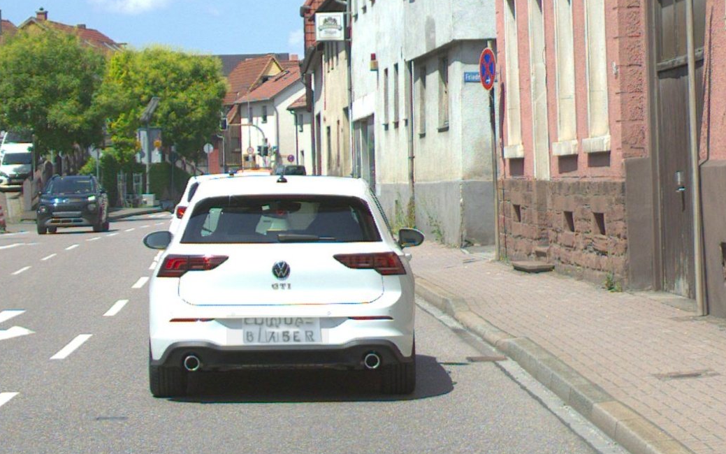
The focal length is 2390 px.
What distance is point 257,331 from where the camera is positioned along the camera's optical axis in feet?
48.2

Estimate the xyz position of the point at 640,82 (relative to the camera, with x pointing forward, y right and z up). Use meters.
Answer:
(24.22, 2.82, 1.47)

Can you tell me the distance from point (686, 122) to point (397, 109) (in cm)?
3098

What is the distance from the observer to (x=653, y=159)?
79.4ft

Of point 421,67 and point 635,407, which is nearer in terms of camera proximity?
point 635,407

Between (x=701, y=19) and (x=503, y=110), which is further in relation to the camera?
(x=503, y=110)

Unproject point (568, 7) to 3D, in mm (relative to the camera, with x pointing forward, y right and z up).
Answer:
(28705, 2473, 2625)

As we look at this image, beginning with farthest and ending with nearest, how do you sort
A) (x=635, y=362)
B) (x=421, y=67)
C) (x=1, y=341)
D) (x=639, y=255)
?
1. (x=421, y=67)
2. (x=639, y=255)
3. (x=1, y=341)
4. (x=635, y=362)

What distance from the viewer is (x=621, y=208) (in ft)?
83.8

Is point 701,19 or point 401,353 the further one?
point 701,19

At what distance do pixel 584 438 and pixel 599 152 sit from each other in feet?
44.8

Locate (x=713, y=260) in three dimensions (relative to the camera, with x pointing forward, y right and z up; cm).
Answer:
(2249, 331, -31)

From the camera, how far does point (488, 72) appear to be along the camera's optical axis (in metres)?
38.3

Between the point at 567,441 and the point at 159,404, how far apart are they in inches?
128

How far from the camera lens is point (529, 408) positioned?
15.0 meters

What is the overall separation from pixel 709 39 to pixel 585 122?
858 cm

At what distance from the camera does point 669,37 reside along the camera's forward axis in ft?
78.7

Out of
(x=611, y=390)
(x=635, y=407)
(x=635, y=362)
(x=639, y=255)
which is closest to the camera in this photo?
(x=635, y=407)

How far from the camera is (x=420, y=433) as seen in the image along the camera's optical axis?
13726mm

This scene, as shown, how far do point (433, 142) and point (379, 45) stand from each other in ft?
44.9

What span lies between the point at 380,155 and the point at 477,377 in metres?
43.2

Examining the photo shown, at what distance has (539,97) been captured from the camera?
106 ft

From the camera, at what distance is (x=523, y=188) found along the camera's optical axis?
1312 inches
